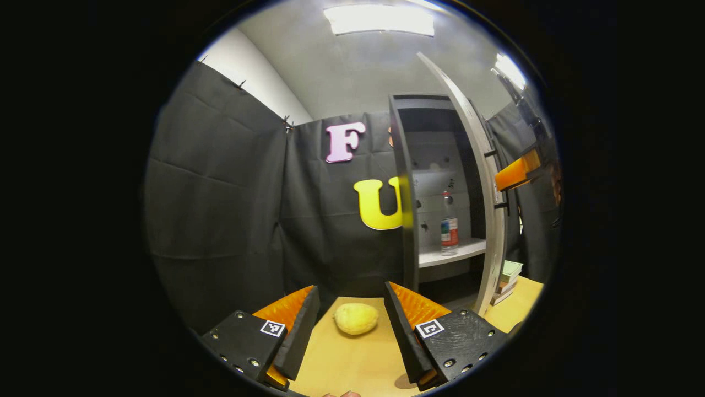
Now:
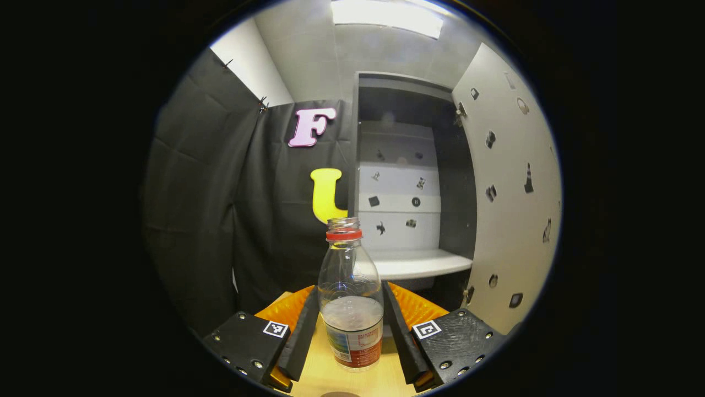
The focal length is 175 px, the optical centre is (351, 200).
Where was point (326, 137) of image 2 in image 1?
[361, 150]
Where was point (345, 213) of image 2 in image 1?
[391, 217]
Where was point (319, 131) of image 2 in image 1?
[354, 145]
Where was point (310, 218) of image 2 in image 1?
[360, 226]
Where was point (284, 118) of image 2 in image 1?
[315, 135]
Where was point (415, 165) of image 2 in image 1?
[445, 168]
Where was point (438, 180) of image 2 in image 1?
[464, 179]
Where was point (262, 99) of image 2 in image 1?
[285, 118]
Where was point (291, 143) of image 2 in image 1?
[328, 159]
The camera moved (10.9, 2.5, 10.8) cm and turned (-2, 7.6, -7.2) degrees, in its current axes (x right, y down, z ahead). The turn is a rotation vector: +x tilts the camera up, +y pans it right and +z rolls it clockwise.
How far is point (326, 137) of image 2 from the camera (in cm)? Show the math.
In image 1: (361, 150)
Lens distortion: too large to triangulate
Depth ≈ 100.3 cm
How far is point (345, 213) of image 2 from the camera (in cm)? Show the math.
In image 1: (391, 217)
Lens distortion: small
Without the rotation = (391, 217) rotated by (2, -7.6, 7.2) degrees = (365, 214)
Disparity in x = 365 - 345 = 20 px
Pixels from centre = 365 - 351 = 14 px
Depth = (focal length · move right - pixels from centre · move ahead) / disparity = (175 · 10.9 - 14 · 10.8) / 20 = (1907.5 - 151.2) / 20 = 1756.3 / 20 = 87.8 cm
